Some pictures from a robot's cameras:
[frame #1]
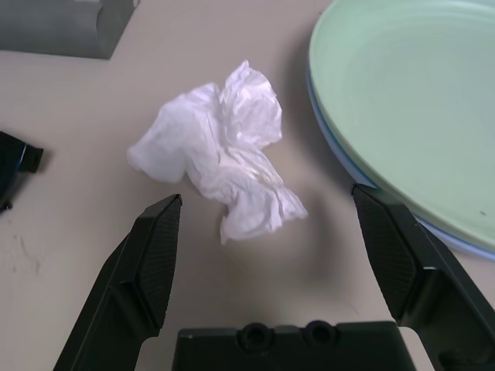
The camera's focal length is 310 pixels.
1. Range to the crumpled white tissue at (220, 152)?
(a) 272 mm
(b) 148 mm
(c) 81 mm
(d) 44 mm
b
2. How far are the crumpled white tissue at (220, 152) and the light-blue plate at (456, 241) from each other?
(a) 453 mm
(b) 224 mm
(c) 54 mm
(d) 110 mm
d
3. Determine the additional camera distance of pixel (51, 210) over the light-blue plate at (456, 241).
22 mm
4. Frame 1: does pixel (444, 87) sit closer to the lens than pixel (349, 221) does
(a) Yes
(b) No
b
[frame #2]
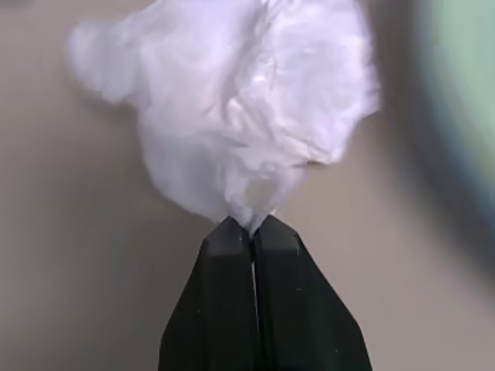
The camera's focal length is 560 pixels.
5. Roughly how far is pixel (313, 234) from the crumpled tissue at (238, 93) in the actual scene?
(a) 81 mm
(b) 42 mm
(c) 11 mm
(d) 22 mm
b
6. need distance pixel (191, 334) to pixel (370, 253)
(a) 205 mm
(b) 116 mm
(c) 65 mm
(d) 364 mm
c
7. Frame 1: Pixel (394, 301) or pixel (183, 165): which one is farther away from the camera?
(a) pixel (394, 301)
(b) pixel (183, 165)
b
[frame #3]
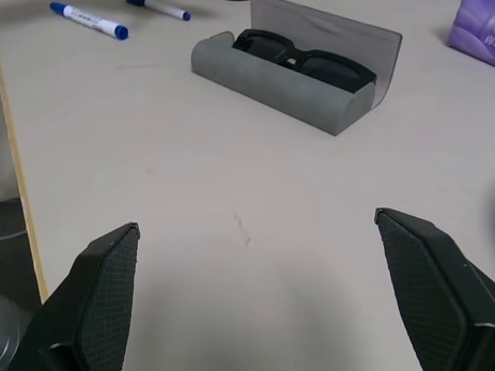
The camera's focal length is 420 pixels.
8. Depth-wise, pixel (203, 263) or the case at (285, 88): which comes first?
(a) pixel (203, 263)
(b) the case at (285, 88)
a
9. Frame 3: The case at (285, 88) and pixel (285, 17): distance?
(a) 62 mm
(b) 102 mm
b
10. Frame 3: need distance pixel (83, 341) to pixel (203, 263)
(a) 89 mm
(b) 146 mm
b
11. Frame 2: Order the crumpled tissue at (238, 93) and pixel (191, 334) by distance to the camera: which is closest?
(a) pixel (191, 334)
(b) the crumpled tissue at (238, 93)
a
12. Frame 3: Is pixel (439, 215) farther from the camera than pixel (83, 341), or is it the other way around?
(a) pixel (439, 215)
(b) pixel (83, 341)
a
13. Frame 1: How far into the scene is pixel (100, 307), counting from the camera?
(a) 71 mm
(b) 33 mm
a
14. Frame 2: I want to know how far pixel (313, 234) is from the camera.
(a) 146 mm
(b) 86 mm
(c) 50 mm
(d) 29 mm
a
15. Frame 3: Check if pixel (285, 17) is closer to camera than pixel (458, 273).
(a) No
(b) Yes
a
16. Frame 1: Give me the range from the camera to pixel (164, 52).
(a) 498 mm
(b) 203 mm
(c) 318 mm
b
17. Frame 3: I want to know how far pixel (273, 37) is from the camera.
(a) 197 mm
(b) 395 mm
b
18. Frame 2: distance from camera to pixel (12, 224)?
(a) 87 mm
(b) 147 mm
b
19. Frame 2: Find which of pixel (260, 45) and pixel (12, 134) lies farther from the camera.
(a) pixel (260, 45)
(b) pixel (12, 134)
b
